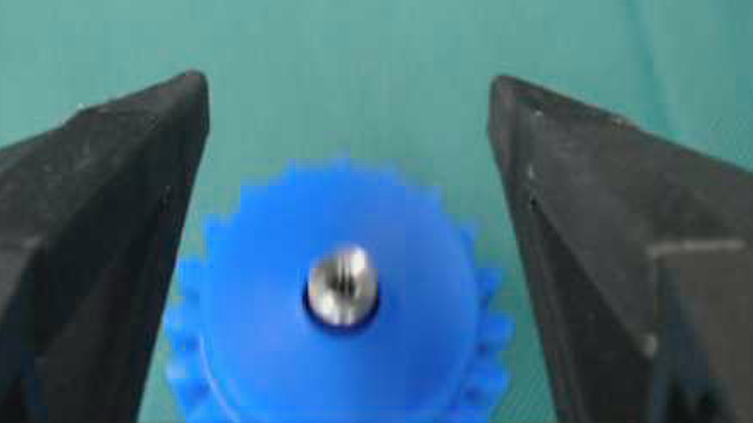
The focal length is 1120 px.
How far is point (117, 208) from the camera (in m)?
0.119
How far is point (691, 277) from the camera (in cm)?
9.1
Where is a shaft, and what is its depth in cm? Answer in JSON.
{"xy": [346, 282], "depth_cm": 19.3}
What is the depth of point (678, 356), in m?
0.094
